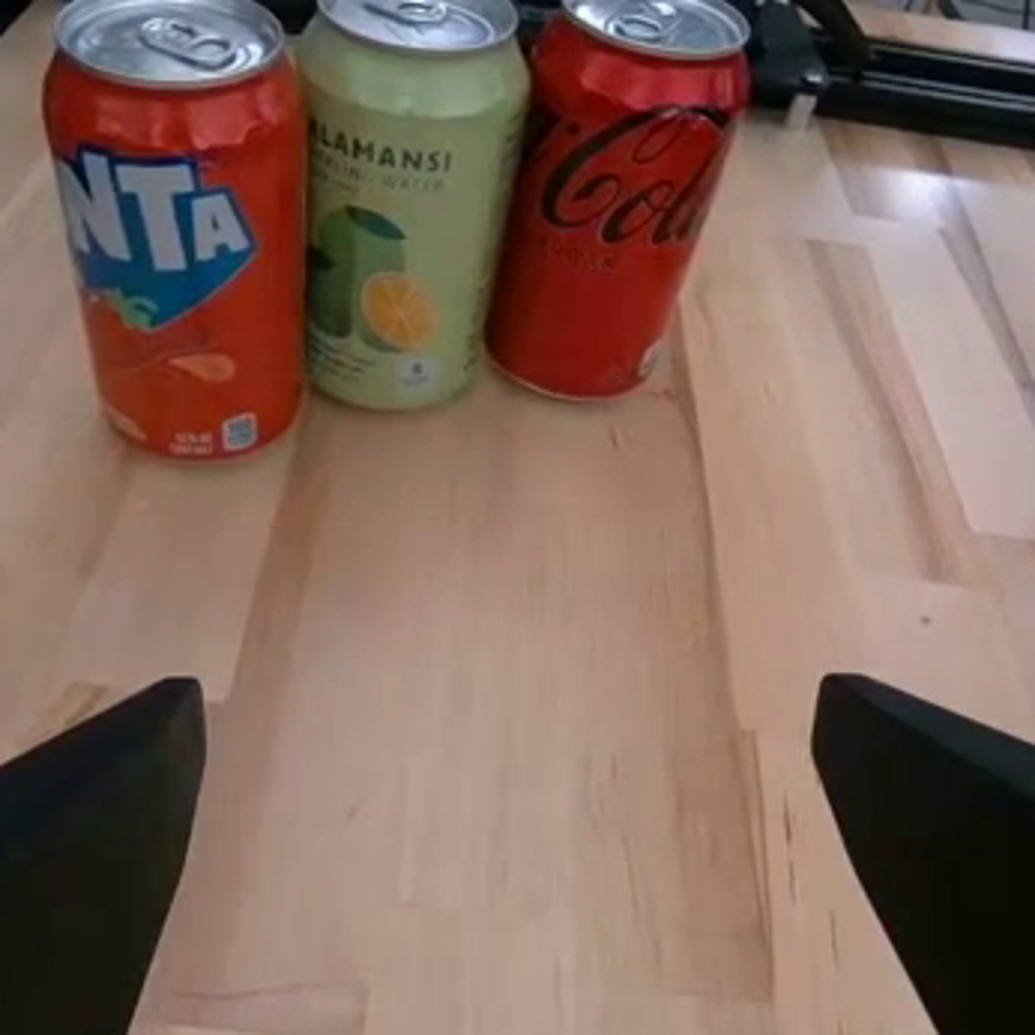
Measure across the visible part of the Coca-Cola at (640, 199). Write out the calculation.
True size ~ 5.9 cm
Opposite edges: (518, 179), (707, 210)
Size in the image = sqrt((707 - 518)**2 + (210 - 179)**2) = 192 px
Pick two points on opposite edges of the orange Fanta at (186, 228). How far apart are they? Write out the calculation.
True size ~ 6.2 cm
Opposite edges: (64, 228), (303, 228)
Size in the image = 303 - 64 = 239 px
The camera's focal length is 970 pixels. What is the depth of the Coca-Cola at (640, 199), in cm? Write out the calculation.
Distance from the camera = focal length * true size / size in the image = 970 * 5.9 / 192 = 29.8 cm
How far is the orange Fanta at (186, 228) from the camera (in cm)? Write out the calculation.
Distance from the camera = focal length * true size / size in the image = 970 * 6.2 / 239 = 25.2 cm
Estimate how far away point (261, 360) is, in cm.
28.5
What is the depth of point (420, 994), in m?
0.214
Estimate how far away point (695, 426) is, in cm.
35.1
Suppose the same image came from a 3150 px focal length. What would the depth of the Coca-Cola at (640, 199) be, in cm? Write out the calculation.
Distance from the camera = focal length * true size / size in the image = 3150 * 5.9 / 192 = 96.8 cm
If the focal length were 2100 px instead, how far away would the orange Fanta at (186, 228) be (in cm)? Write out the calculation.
Distance from the camera = focal length * true size / size in the image = 2100 * 6.2 / 239 = 54.5 cm
